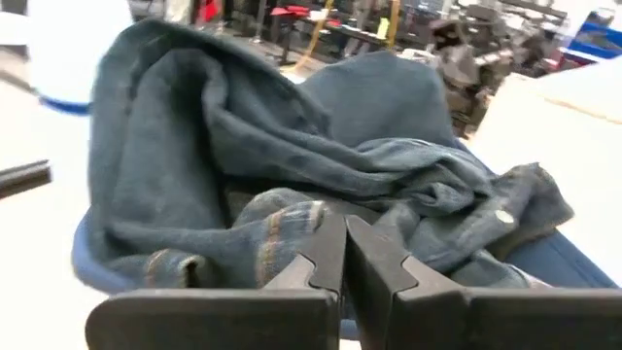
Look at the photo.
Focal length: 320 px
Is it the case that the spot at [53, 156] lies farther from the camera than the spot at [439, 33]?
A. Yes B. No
B
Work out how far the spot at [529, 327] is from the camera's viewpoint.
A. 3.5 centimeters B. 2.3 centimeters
A
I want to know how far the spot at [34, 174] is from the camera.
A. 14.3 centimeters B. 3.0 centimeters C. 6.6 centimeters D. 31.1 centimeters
D
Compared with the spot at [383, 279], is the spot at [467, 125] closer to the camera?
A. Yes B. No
B
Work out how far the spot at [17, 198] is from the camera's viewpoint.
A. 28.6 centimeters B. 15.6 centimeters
A
